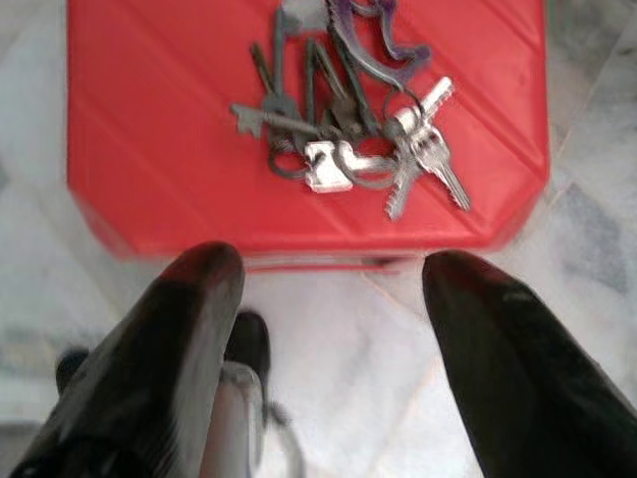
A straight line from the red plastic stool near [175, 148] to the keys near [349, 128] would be 8.7 centimetres long.
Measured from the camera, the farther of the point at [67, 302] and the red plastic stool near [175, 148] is the point at [67, 302].
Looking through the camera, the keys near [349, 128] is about 20.3 centimetres away.
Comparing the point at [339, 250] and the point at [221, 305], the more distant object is the point at [339, 250].
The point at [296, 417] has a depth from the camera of 62.8 centimetres.
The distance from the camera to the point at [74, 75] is 20.4 centimetres.
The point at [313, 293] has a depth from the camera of 63.2 centimetres.
